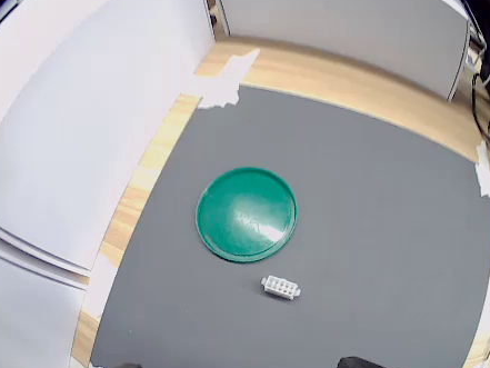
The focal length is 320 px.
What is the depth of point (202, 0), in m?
0.305
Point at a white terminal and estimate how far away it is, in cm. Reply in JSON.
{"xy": [280, 288], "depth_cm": 23.1}
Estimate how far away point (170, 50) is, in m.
0.297
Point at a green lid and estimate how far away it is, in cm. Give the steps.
Pixel: (248, 214)
Edge pixels: (196, 215), (297, 215)
Apparent size = 297 − 196 = 101 px
Actual size ≈ 8.8 cm
Depth = focal length × actual size ÷ apparent size = 320 × 8.8 ÷ 101 = 27.9 cm
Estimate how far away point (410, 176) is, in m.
0.265
